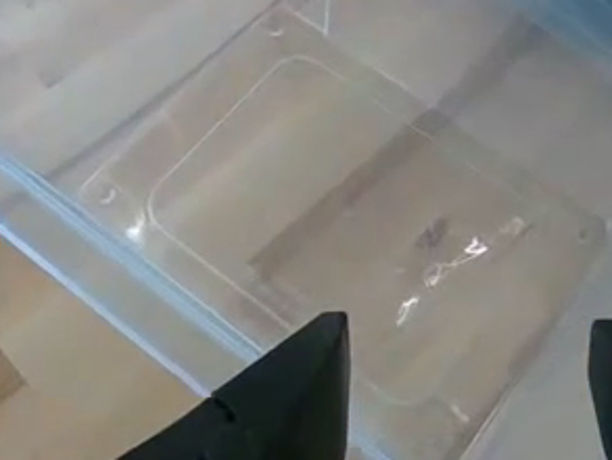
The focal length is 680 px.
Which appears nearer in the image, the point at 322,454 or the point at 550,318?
the point at 322,454

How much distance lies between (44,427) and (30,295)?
0.056 meters

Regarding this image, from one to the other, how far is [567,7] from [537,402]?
0.667ft

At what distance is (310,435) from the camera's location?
7.8 centimetres

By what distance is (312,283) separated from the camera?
296mm

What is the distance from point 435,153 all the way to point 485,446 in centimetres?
13.3

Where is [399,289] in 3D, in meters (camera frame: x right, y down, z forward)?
(0.041, 0.026, 0.291)

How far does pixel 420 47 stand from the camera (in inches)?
13.16

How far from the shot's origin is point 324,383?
8.3 cm

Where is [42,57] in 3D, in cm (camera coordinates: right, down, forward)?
(-12.5, -8.4, 35.2)

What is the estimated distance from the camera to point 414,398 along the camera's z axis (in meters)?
0.274

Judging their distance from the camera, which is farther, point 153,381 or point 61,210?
point 153,381

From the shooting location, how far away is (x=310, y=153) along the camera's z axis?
32.0 centimetres

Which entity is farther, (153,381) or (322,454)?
(153,381)

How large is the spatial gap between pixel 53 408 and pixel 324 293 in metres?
0.117

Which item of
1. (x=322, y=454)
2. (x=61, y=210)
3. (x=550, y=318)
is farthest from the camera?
(x=550, y=318)

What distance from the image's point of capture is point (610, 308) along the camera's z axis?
10.94 inches

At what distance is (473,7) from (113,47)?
18.1 cm

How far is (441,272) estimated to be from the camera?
0.959ft

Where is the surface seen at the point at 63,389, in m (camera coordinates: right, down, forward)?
(-0.096, 0.064, 0.291)

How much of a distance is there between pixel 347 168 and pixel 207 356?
16.4 centimetres

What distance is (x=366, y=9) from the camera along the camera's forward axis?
34.6 centimetres

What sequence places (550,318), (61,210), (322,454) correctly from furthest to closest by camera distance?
(550,318) → (61,210) → (322,454)
